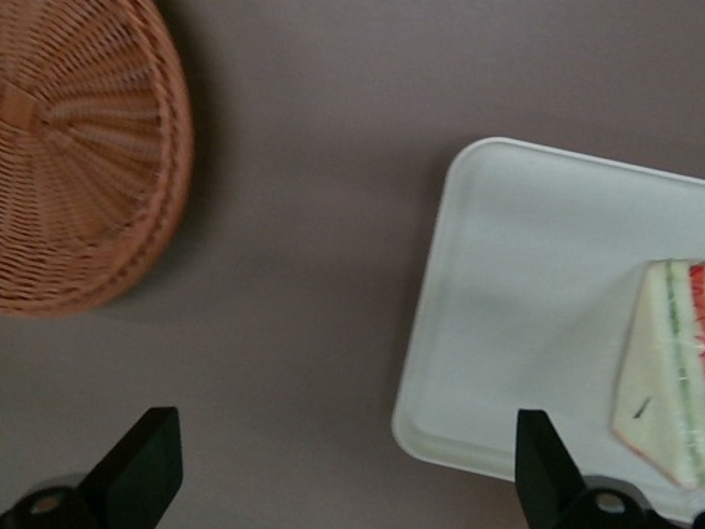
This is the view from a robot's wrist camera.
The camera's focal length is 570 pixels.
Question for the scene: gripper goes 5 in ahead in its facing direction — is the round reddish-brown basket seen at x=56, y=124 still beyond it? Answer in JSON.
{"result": true}
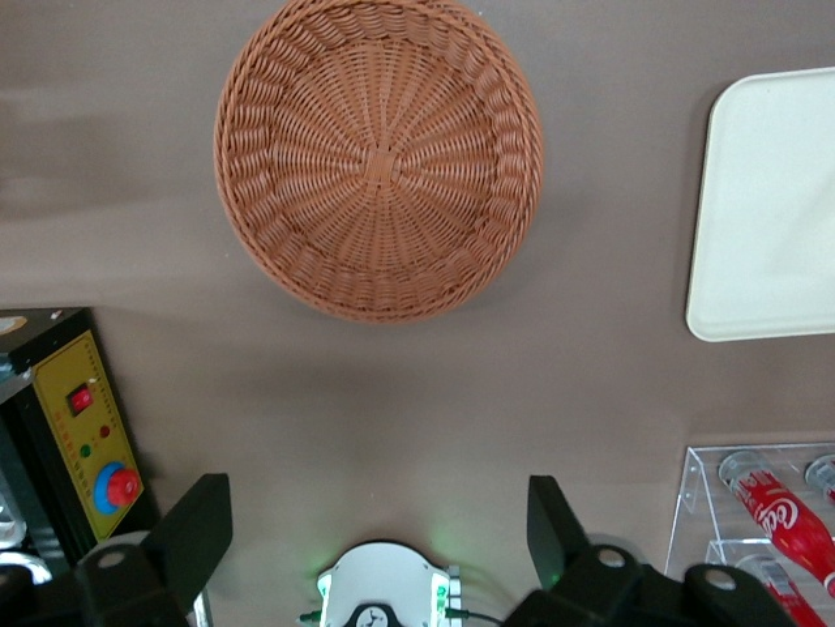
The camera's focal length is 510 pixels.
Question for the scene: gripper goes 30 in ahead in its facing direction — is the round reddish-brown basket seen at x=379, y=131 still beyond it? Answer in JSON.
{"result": false}
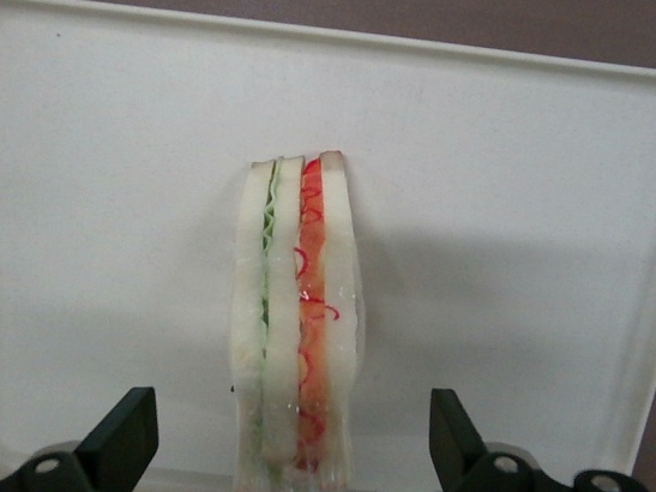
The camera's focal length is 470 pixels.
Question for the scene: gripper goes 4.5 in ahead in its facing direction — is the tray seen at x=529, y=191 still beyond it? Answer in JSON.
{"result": false}
